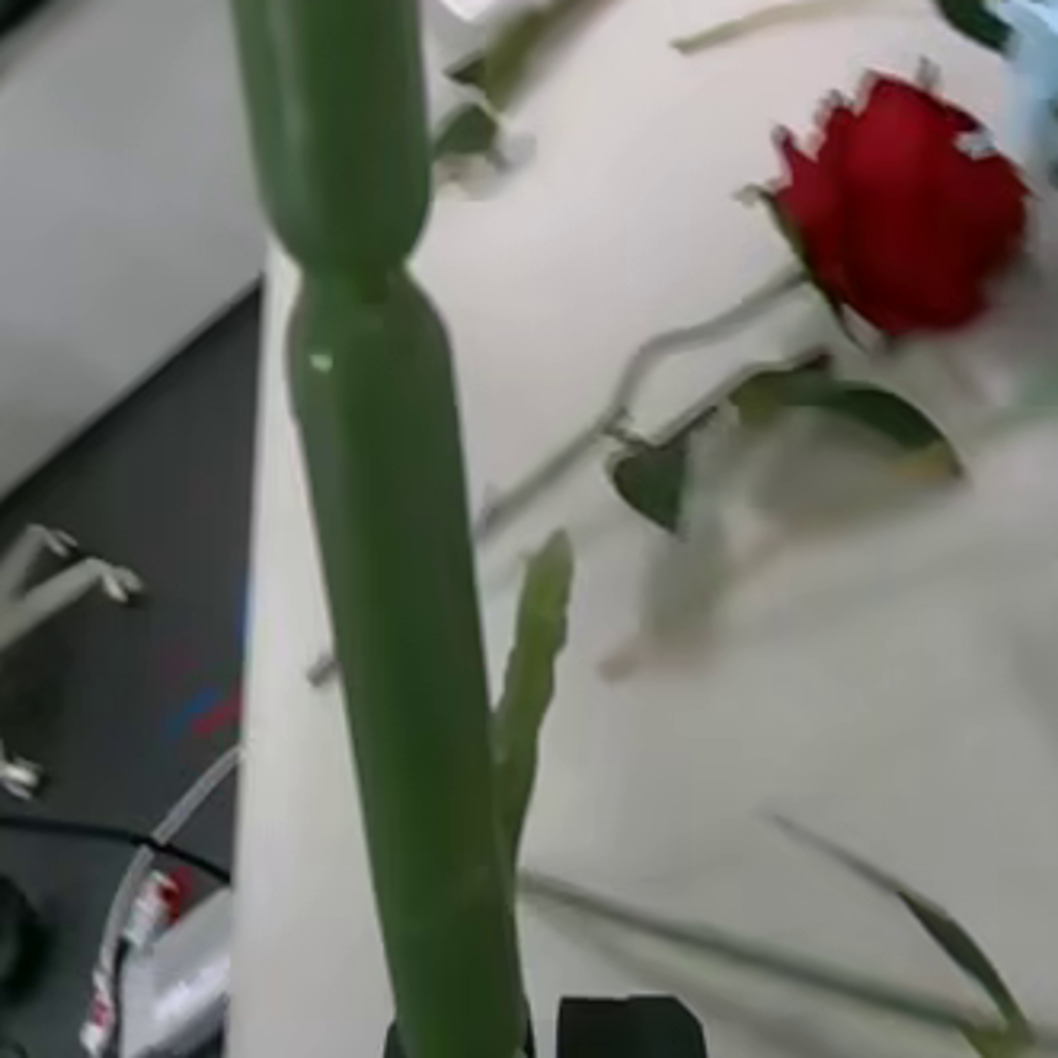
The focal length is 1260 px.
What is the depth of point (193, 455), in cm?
258.6
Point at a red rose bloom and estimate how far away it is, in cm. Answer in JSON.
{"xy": [902, 209], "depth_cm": 34.9}
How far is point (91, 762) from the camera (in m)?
2.113
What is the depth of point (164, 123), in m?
2.588
